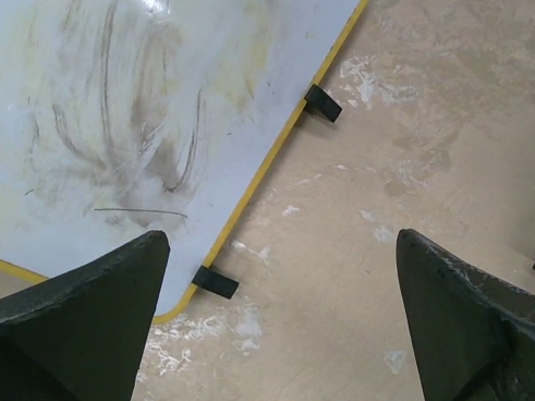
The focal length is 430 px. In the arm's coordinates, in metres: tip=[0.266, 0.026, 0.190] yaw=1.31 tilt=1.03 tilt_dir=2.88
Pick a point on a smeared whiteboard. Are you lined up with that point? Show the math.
Smeared whiteboard: pixel (140, 45)
Where the gripper would land if lowered straight down: (288, 246)
Offset right in the picture ~ -0.087 m
Offset up in the picture ~ 0.116 m
Picture right, in the arm's axes = (cos(yaw), sin(yaw)) = (cos(1.31), sin(1.31)) = (0.258, 0.966)
Picture up, in the arm's axes = (-sin(yaw), cos(yaw)) = (-0.966, 0.258)
Move = offset right * picture right + offset up * picture up = -0.087 * (0.258, 0.966) + 0.116 * (-0.966, 0.258) = (-0.135, -0.054) m
New position = tip + move = (0.266, 0.026) + (-0.135, -0.054) = (0.131, -0.028) m
Length of the move = sqrt((-0.135)**2 + (-0.054)**2) = 0.145 m
Lined up (within 0.02 m)? 0.145 >= 0.02, so no
